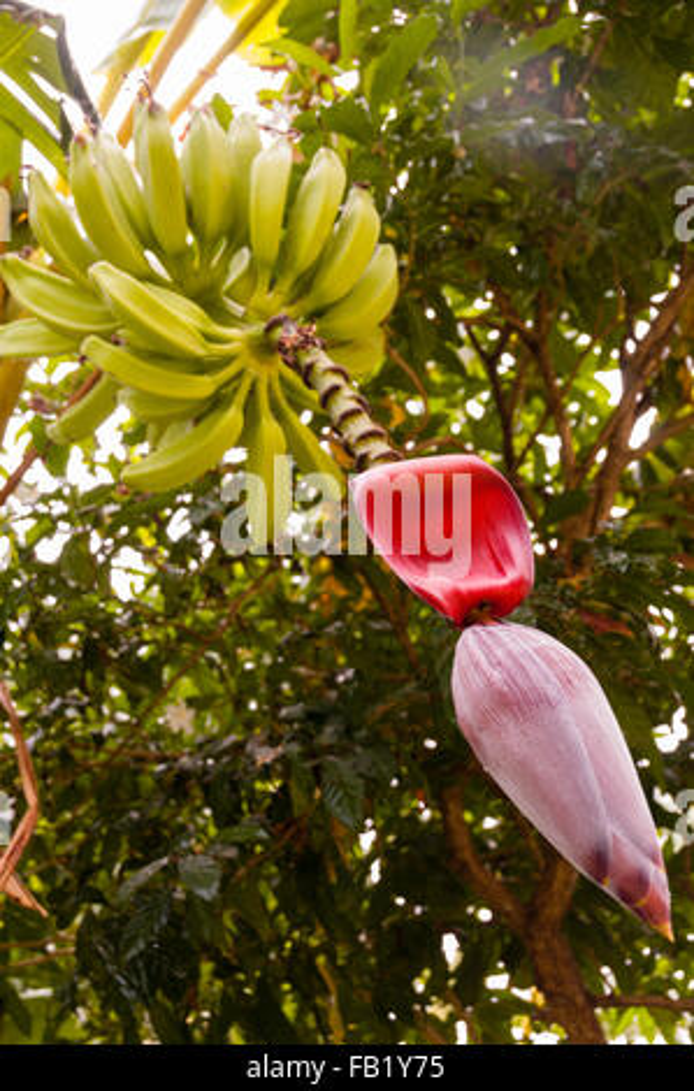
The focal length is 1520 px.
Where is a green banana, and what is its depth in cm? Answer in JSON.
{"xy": [265, 470], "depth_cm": 105.3}
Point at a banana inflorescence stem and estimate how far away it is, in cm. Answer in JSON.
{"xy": [333, 391], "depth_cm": 84.0}
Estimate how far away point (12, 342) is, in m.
1.090
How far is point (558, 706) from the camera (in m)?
0.729
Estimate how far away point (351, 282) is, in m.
1.077
